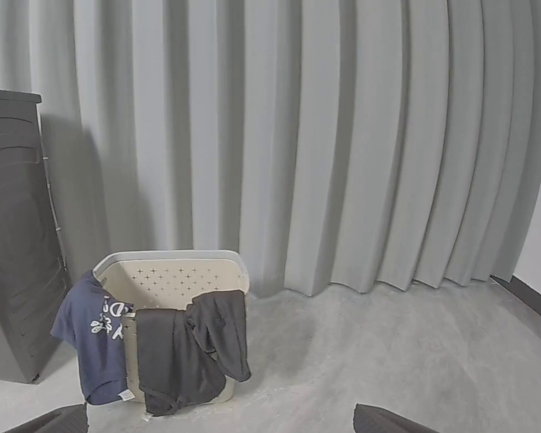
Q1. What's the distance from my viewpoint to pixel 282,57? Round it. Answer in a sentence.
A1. The depth is 95 centimeters.

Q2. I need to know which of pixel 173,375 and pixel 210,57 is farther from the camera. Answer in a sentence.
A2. I'd go with pixel 210,57.

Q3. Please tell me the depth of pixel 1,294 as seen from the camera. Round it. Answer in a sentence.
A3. The camera is 51 centimeters from pixel 1,294.

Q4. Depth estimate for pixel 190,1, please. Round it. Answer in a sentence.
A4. Pixel 190,1 sits about 88 centimeters away.

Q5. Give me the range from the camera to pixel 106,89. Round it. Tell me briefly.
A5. Roughly 86 centimeters.

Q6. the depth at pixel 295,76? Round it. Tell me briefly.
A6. Looks like 101 centimeters.

